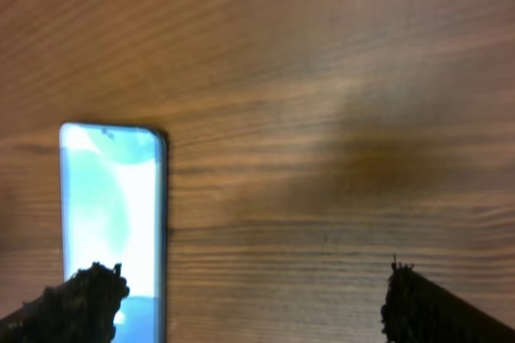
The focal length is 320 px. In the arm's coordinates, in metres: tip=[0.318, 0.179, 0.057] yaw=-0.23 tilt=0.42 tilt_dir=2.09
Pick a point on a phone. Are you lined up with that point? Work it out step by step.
Phone: pixel (111, 155)
Where the gripper would land: (297, 218)
Error right in the image ~ -0.109 m
Error up in the image ~ 0.030 m
Image right, in the arm's axes = (cos(yaw), sin(yaw)) = (cos(-0.23), sin(-0.23)) = (0.974, -0.228)
Image up, in the arm's axes = (-sin(yaw), cos(yaw)) = (0.228, 0.974)
Move = error right * image right + error up * image up = -0.109 * (0.974, -0.228) + 0.030 * (0.228, 0.974) = (-0.099, 0.054) m
New position = tip + move = (0.318, 0.179) + (-0.099, 0.054) = (0.219, 0.233) m
Distance to move = sqrt((-0.099)**2 + 0.054**2) = 0.113 m
Lined up (within 0.02 m)? 0.113 >= 0.02, so no
